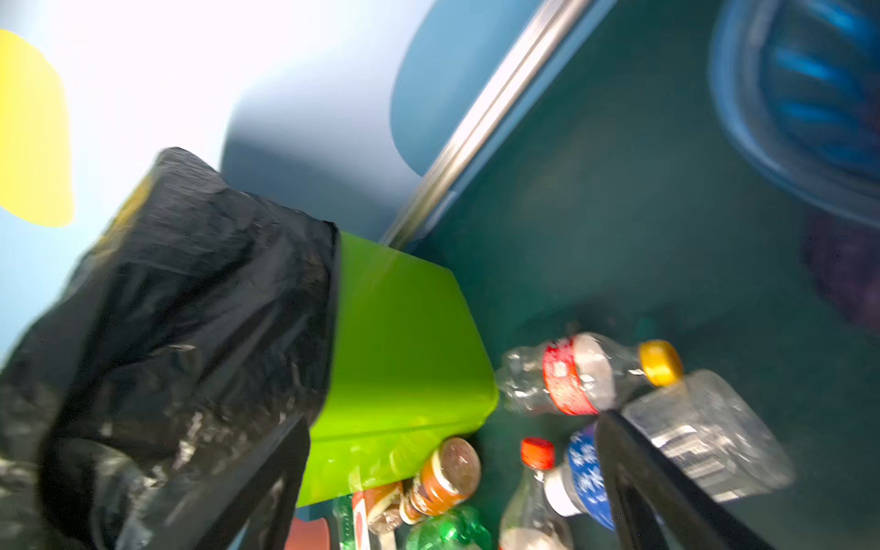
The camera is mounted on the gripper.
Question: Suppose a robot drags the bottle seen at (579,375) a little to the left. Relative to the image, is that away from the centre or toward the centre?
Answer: toward the centre

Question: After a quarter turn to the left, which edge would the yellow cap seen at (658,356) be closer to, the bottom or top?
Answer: top

